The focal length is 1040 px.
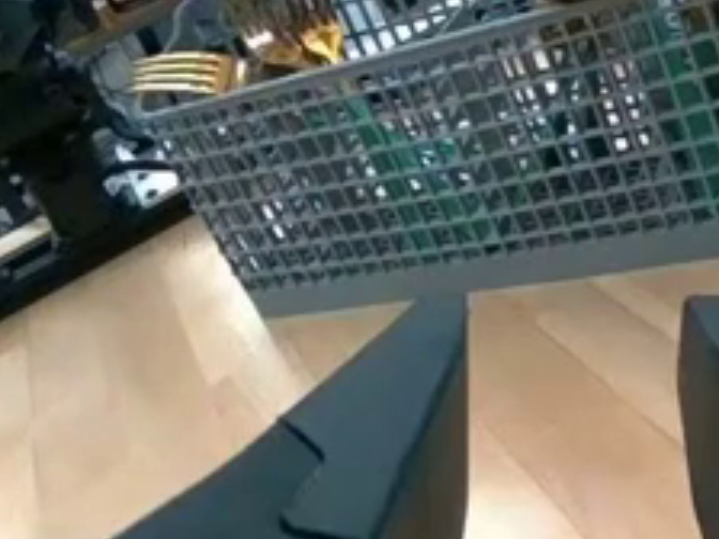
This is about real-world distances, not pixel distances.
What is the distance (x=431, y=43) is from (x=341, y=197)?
0.10 metres

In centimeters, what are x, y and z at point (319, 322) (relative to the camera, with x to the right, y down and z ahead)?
(-1.9, 2.6, 55.3)

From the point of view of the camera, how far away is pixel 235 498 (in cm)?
6.7

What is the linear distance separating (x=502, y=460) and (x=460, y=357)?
314 millimetres

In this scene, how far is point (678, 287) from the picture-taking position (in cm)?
43.4

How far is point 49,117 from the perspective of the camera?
0.72 m

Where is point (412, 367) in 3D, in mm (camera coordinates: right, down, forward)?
(5, 8, 86)

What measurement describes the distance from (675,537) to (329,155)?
0.24m

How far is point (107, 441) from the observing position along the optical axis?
0.55 meters

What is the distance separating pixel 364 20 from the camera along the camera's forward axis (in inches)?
20.97

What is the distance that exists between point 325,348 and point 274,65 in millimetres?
142

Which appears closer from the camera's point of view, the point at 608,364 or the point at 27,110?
the point at 608,364

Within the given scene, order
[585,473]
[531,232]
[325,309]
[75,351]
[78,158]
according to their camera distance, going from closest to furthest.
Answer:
[585,473] → [531,232] → [325,309] → [75,351] → [78,158]

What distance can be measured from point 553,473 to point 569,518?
0.077 feet

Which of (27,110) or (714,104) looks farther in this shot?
(27,110)

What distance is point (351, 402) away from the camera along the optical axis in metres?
0.08

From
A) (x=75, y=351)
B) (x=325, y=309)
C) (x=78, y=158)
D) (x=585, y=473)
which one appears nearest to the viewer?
(x=585, y=473)

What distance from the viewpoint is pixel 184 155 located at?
1.726 feet

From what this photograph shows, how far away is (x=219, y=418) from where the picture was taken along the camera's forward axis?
518 millimetres

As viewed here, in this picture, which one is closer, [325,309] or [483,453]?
[483,453]

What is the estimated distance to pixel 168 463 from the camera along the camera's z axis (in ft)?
1.66

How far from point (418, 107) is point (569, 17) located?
0.09 meters

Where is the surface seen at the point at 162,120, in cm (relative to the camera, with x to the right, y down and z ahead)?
(-9.4, -7.3, 51.2)
